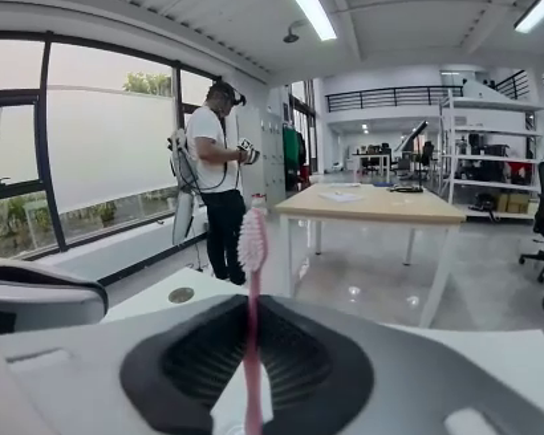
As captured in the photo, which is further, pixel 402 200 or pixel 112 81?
pixel 112 81

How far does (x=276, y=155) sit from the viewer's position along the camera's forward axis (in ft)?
11.059

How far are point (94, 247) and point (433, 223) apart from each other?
258.7cm

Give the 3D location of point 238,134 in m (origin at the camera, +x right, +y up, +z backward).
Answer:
(-0.536, 1.334, -3.011)

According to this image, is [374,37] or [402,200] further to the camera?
[374,37]

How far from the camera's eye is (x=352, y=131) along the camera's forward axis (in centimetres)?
443.4

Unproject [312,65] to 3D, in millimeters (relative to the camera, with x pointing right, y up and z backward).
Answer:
(815, 2820, -3122)

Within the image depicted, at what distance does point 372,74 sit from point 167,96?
4.128 meters

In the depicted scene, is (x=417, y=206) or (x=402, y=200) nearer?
(x=417, y=206)

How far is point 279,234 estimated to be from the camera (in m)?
2.654

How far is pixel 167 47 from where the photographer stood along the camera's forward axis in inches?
68.22

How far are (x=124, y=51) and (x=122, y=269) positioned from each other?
2.499 m

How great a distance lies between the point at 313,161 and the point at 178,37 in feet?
12.565

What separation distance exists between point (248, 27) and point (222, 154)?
88.58 inches

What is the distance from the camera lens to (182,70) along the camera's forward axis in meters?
2.253

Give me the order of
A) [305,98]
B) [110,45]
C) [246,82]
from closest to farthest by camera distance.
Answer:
1. [110,45]
2. [246,82]
3. [305,98]

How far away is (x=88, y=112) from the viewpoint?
1382 millimetres

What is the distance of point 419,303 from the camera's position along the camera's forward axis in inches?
49.11

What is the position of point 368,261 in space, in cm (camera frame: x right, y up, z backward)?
(93.3, -44.1, -186.5)

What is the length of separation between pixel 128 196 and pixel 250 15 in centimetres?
265.9

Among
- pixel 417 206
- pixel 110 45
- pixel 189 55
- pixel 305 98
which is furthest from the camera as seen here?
pixel 305 98

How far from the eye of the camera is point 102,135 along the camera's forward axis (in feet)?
5.182

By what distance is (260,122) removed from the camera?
9.254 feet
